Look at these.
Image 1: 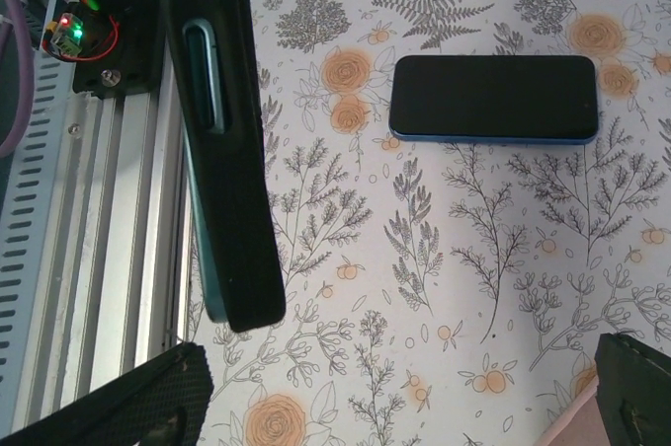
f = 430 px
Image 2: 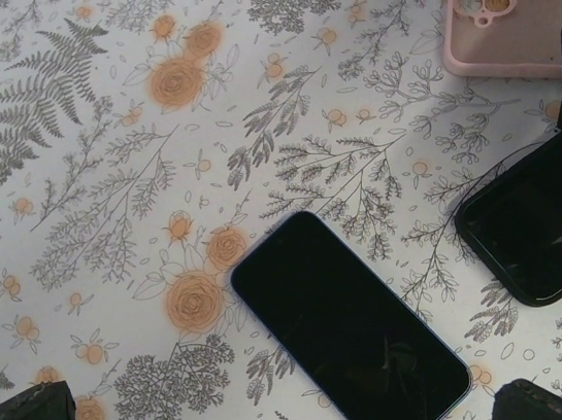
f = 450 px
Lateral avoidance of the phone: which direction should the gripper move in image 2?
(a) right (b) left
b
